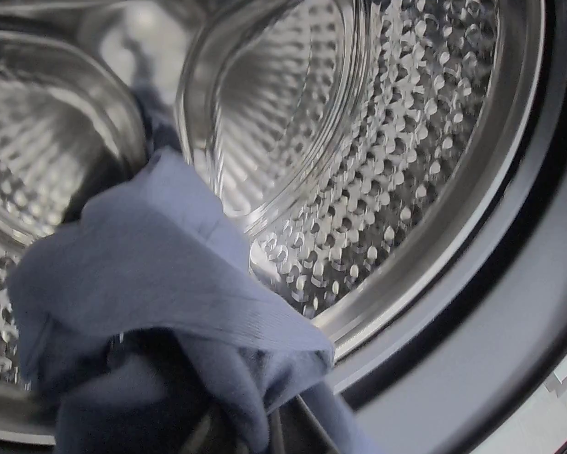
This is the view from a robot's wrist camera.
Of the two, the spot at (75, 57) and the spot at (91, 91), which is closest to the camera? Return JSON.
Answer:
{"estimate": "spot at (75, 57)"}
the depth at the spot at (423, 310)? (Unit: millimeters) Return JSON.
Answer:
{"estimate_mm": 114}
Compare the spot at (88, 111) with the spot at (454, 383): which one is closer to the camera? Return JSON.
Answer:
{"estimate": "spot at (88, 111)"}
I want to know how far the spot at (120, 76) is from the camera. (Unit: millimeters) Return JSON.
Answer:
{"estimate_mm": 161}
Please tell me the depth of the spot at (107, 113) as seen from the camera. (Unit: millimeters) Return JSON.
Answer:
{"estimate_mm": 175}
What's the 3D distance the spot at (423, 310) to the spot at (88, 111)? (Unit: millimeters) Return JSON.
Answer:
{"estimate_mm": 298}
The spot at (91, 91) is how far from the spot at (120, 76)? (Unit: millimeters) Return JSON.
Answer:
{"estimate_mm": 31}
